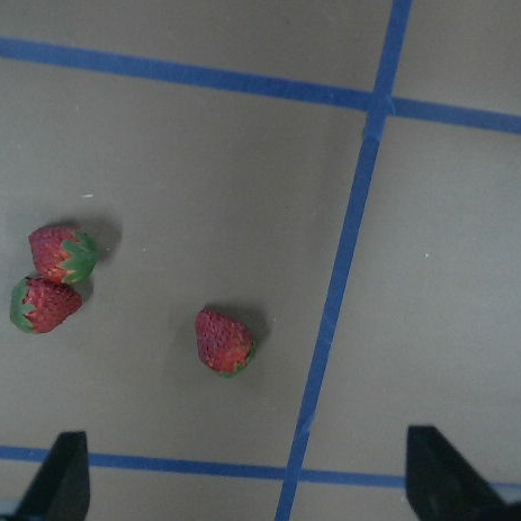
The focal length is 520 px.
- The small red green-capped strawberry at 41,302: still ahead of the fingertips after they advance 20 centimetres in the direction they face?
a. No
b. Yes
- a.
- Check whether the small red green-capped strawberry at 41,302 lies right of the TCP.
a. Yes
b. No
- b.
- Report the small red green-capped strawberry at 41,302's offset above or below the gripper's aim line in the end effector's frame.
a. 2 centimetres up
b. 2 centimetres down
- a.
